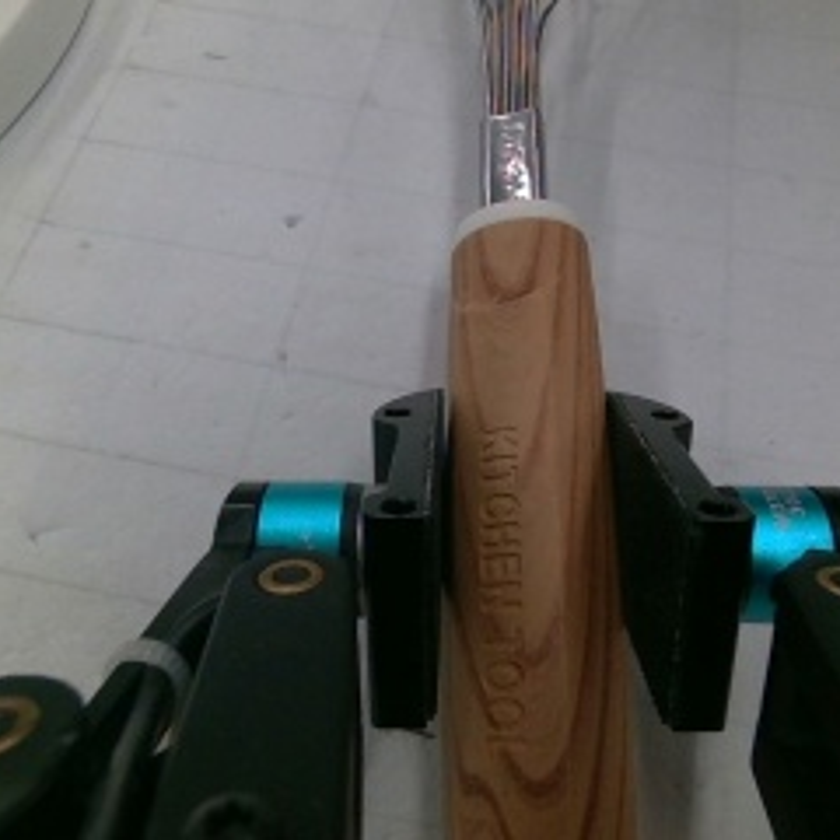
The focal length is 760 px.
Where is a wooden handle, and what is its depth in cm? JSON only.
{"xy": [537, 747], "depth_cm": 7.2}
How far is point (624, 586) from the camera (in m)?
0.084
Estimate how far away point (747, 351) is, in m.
0.126
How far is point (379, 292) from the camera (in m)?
0.128
